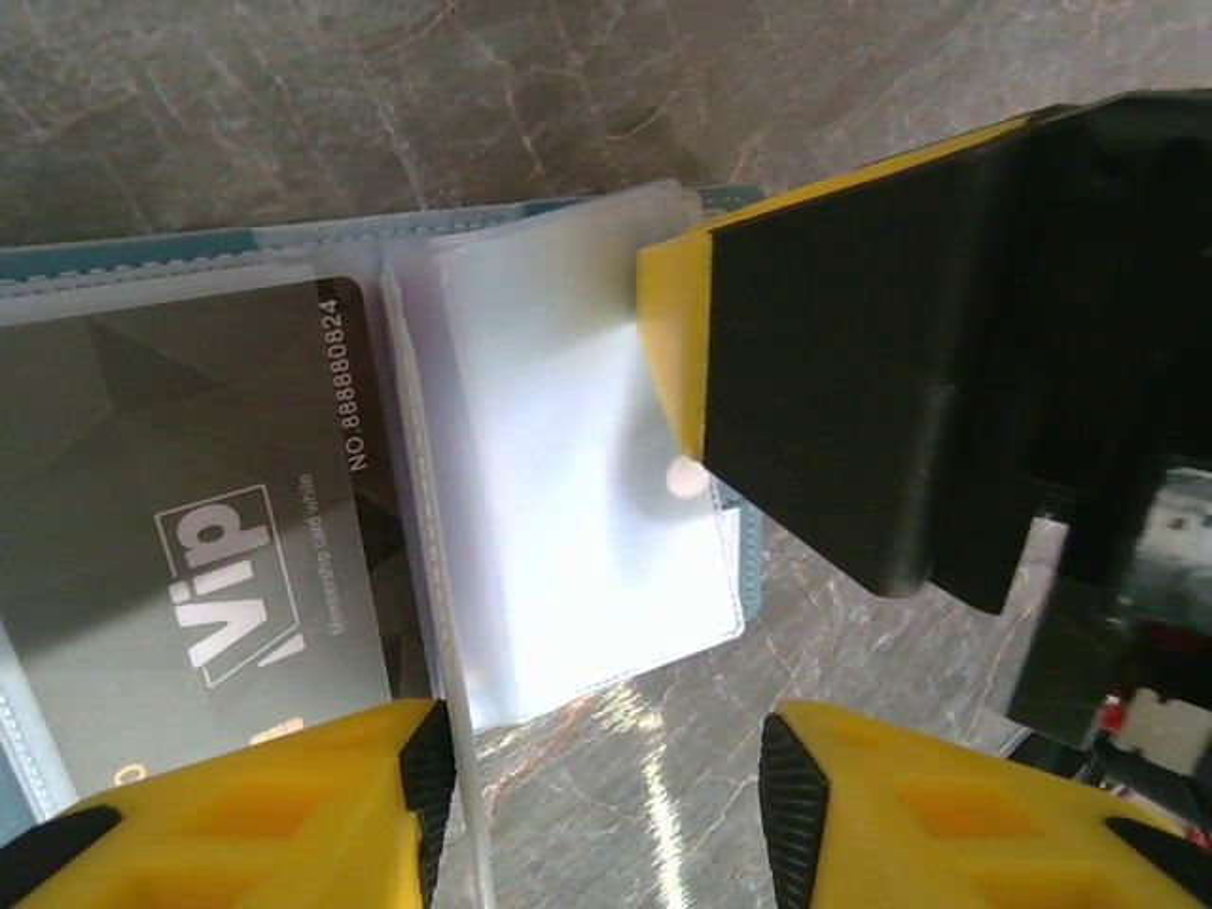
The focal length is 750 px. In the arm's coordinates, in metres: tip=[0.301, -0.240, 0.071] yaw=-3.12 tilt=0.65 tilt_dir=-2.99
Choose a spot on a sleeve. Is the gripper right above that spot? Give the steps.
Sleeve: pixel (570, 512)
Going straight down, the gripper lands at: (442, 579)
Offset right in the picture ≈ 0.026 m
Offset up in the picture ≈ 0.005 m
Picture right, in the arm's axes = (cos(yaw), sin(yaw)) = (cos(-3.12), sin(-3.12)) = (-1.000, -0.022)
Picture up, in the arm's axes = (-sin(yaw), cos(yaw)) = (0.022, -1.000)
Move = offset right × picture right + offset up × picture up = 0.026 × (-1.000, -0.022) + 0.005 × (0.022, -1.000) = (-0.026, -0.006) m
Goal = tip + move = (0.301, -0.240) + (-0.026, -0.006) = (0.275, -0.246) m
Length of the move = √((-0.026)² + (-0.006)²) = 0.027 m
Lined up (within 0.02 m)? 0.027 ≥ 0.02, so no
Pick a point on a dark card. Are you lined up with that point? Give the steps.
Dark card: pixel (192, 550)
Going straight down, the gripper lands at: (442, 579)
Offset right in the picture ≈ -0.036 m
Offset up in the picture ≈ 0.016 m
Picture right, in the arm's axes = (cos(yaw), sin(yaw)) = (cos(-3.12), sin(-3.12)) = (-1.000, -0.022)
Picture up, in the arm's axes = (-sin(yaw), cos(yaw)) = (0.022, -1.000)
Move = offset right × picture right + offset up × picture up = -0.036 × (-1.000, -0.022) + 0.016 × (0.022, -1.000) = (0.036, -0.015) m
Goal = tip + move = (0.301, -0.240) + (0.036, -0.015) = (0.337, -0.255) m
Length of the move = √(0.036² + (-0.015)²) = 0.039 m
Lined up (within 0.02 m)? 0.039 ≥ 0.02, so no
